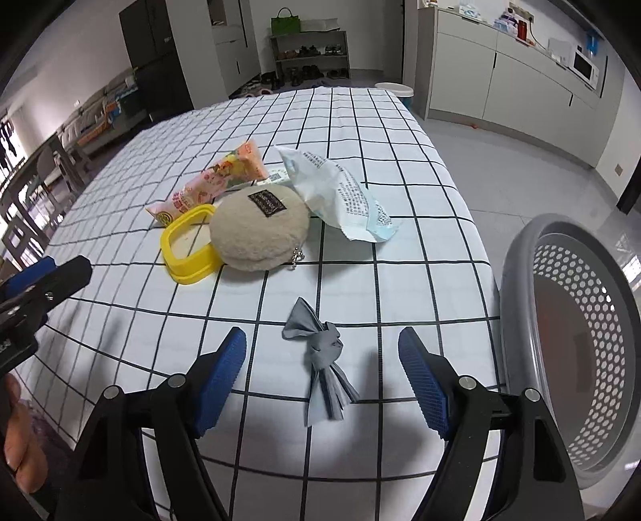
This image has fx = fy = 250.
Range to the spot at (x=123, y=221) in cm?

That's 23.8 centimeters.

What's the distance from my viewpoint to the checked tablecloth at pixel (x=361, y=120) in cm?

The checked tablecloth at pixel (x=361, y=120) sits about 31.5 centimeters away.

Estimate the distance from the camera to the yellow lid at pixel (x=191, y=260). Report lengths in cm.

16.7 centimeters or so.

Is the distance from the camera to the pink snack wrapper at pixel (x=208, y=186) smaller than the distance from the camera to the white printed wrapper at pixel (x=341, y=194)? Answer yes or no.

No.

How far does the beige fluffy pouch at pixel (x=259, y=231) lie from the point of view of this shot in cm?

About 14.5 centimeters.

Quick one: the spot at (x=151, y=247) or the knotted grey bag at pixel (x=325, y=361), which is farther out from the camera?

Probably the spot at (x=151, y=247).

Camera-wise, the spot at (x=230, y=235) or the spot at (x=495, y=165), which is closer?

The spot at (x=230, y=235) is closest.

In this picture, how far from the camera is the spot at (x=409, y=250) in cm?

Roughly 17.6 centimeters from the viewpoint.

